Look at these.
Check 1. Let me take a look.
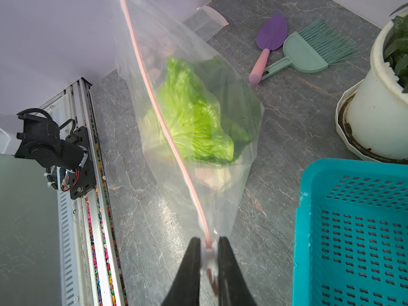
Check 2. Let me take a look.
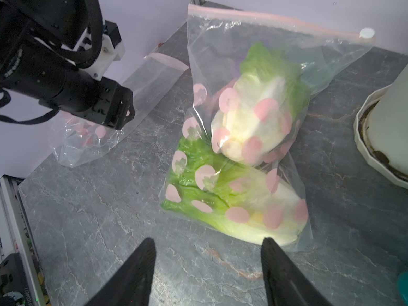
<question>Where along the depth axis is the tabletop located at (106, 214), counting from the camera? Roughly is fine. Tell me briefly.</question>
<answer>34 cm.</answer>
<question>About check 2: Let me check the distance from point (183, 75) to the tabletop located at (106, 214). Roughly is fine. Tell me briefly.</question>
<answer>It's about 33 cm.</answer>
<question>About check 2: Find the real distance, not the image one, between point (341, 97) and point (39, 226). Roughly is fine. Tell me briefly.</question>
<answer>Looks like 64 cm.</answer>
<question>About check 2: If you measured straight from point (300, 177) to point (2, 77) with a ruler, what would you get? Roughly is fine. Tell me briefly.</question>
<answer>Roughly 36 cm in a straight line.</answer>
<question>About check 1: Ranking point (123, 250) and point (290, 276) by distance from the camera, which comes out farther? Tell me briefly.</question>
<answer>My answer is point (123, 250).</answer>
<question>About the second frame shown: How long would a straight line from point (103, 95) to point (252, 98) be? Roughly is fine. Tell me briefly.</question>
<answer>Looks like 21 cm.</answer>
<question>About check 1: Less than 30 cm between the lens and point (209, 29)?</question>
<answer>no</answer>
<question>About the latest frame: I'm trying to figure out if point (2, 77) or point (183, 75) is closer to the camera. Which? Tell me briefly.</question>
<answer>Point (2, 77) is nearer the lens.</answer>
